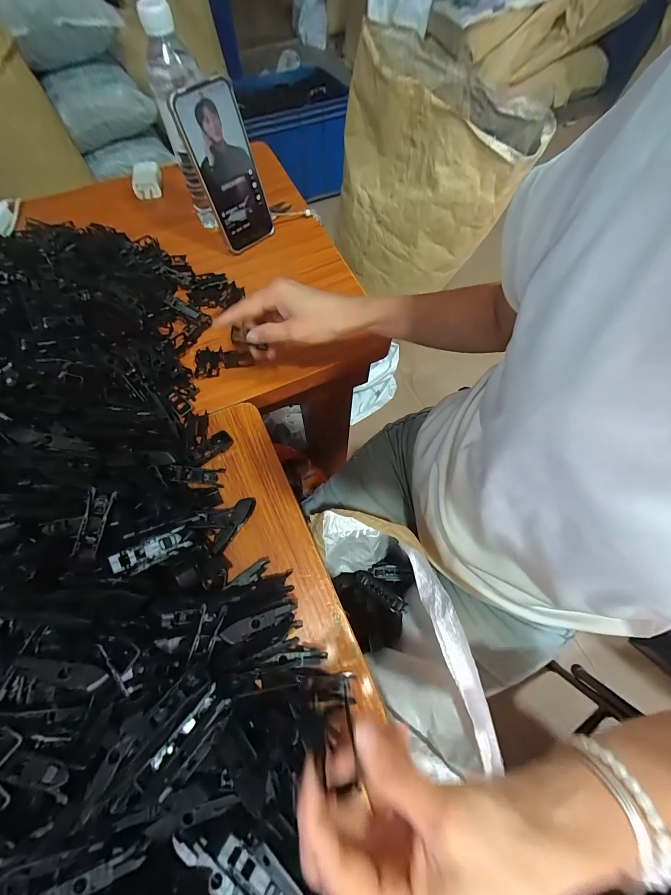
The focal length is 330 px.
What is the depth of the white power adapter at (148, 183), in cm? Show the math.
Endpoints: (146, 161), (146, 201)
Physical size ~ 6.5 cm
Apparent size = 201 - 161 = 40 px
Distance from the camera = focal length * physical size / apparent size = 330 * 6.5 / 40 = 53.6 cm
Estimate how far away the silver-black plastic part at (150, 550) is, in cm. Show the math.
Endpoints: (111, 571), (192, 532)
Physical size ~ 7.6 cm
Apparent size = sqrt((192 - 111)**2 + (571 - 532)**2) = 90 px
Distance from the camera = focal length * physical size / apparent size = 330 * 7.6 / 90 = 27.9 cm
